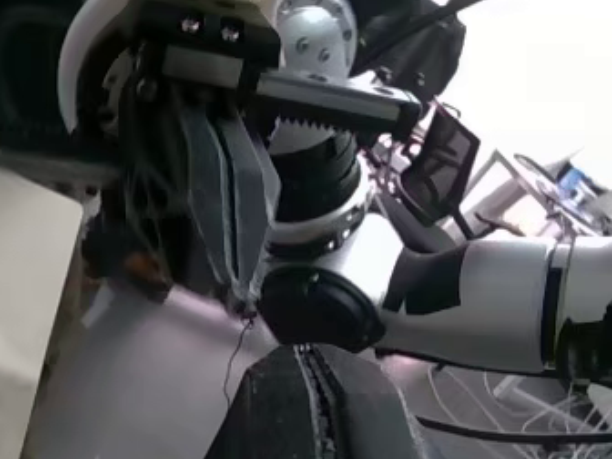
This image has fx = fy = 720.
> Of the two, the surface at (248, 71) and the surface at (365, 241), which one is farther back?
surface at (365, 241)
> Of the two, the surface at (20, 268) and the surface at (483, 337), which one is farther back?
surface at (20, 268)
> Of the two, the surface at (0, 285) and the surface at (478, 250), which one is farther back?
surface at (0, 285)
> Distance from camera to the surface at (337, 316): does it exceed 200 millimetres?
Yes.
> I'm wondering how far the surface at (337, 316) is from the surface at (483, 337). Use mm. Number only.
70
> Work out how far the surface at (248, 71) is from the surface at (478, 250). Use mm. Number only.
199
